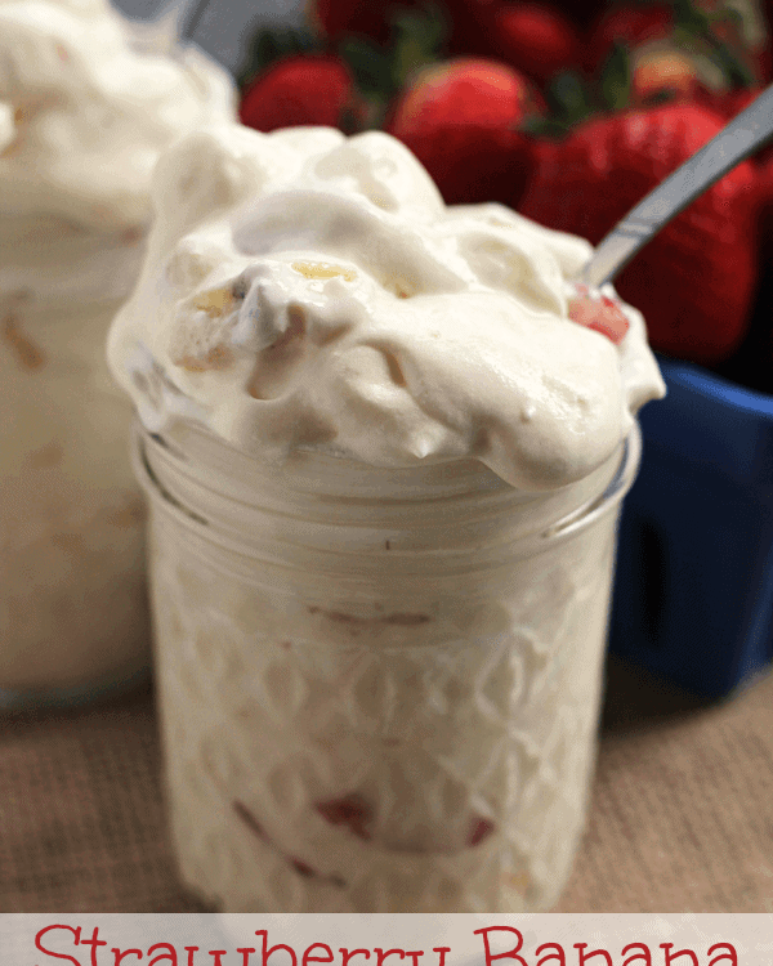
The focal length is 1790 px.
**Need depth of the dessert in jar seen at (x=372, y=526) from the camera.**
Close to 9.8 inches.

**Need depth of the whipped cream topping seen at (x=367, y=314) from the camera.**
Close to 9.4 inches.

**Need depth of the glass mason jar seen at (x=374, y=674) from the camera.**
Close to 10.3 inches.

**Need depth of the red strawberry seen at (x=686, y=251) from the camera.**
Close to 12.3 inches.

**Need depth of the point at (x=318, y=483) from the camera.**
Close to 9.6 inches.

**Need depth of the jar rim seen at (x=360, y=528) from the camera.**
Close to 9.8 inches.

